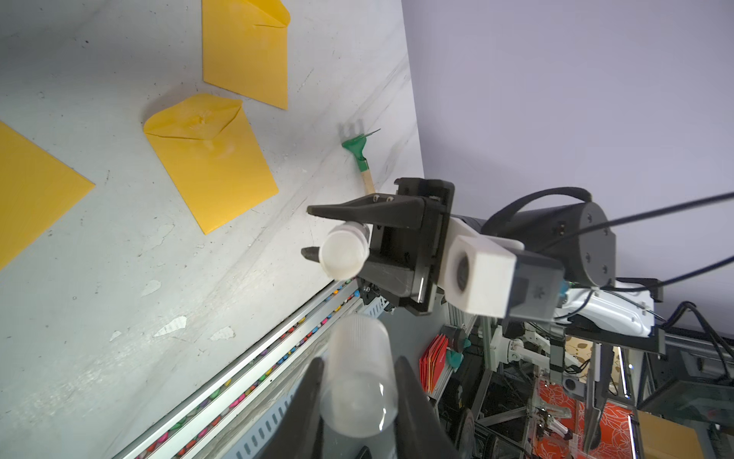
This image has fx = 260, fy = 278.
Please provide the camera-relative position of the wooden handle as an (x, y, z) triple in cm, using the convention x forward, y right, z up. [49.2, 0.9, 9.2]
so where's the envelope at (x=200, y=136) relative to the camera? x, y, z please, in cm, axes x forward, y right, z up. [28.9, -18.0, 9.4]
